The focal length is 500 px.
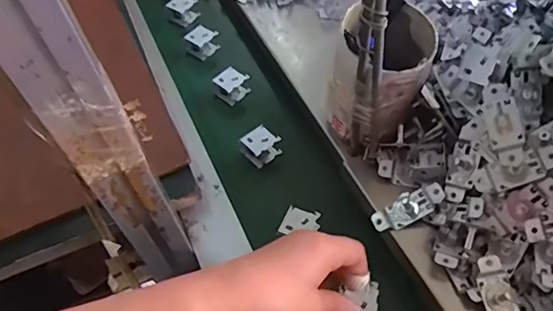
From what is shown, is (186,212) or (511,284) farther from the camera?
(186,212)

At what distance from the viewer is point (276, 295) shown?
324 mm

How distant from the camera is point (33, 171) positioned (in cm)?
48.6

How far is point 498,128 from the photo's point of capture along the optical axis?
38.2 centimetres

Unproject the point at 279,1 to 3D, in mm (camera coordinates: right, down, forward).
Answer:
(6, -193, 644)

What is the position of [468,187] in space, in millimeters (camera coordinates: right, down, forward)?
(161, 26, 409)

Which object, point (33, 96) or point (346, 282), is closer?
point (33, 96)

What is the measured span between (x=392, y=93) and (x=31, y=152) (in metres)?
0.34

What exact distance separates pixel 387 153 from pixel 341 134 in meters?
0.05

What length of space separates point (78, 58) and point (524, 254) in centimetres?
34.0

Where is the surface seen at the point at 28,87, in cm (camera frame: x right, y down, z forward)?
(-13.0, -3.5, 27.6)

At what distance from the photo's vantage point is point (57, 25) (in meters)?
0.26

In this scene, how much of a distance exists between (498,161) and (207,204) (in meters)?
0.26

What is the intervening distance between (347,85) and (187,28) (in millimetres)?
294

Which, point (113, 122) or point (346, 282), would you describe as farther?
point (346, 282)

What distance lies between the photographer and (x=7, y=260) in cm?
45.4

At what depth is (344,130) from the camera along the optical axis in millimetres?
477

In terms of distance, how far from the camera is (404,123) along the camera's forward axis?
0.46 m

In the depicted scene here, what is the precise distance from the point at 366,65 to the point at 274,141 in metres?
0.16

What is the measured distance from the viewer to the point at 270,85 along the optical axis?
60.4 cm

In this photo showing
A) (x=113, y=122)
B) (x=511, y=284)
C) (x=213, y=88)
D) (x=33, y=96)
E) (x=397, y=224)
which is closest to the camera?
(x=33, y=96)

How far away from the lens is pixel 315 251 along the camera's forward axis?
343 mm

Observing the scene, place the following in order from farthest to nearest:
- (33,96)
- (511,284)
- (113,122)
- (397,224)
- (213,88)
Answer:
(213,88)
(397,224)
(511,284)
(113,122)
(33,96)
